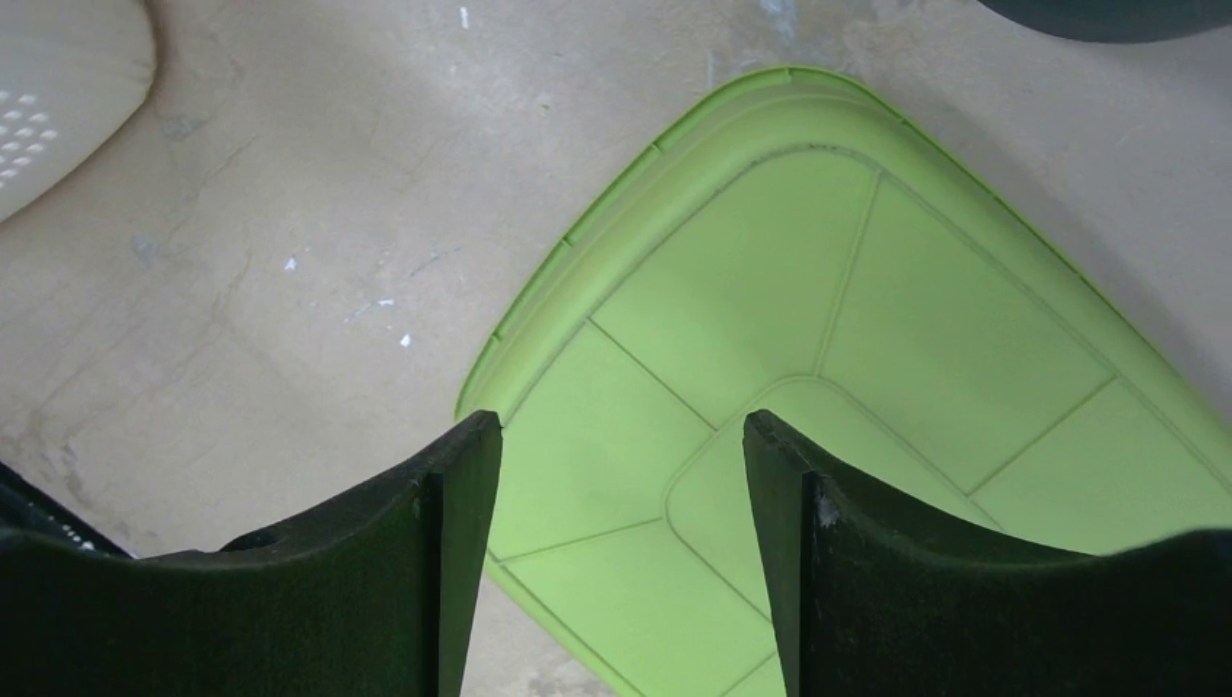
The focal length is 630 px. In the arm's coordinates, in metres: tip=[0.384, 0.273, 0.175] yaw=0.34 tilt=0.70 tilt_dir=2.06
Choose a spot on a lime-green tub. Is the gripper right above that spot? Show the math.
Lime-green tub: pixel (872, 365)
Where the gripper would land: (652, 356)
Offset right in the image ≈ 0.077 m
Offset up in the image ≈ -0.002 m
Image right, in the arm's axes = (cos(yaw), sin(yaw)) = (cos(0.34), sin(0.34)) = (0.943, 0.333)
Image up, in the arm's axes = (-sin(yaw), cos(yaw)) = (-0.333, 0.943)
Move = offset right × image right + offset up × image up = 0.077 × (0.943, 0.333) + (-0.002) × (-0.333, 0.943) = (0.073, 0.024) m
New position = tip + move = (0.384, 0.273) + (0.073, 0.024) = (0.457, 0.297) m
Distance to move = √(0.073² + 0.024²) = 0.077 m
Lined up (within 0.02 m)? 0.077 ≥ 0.02, so no
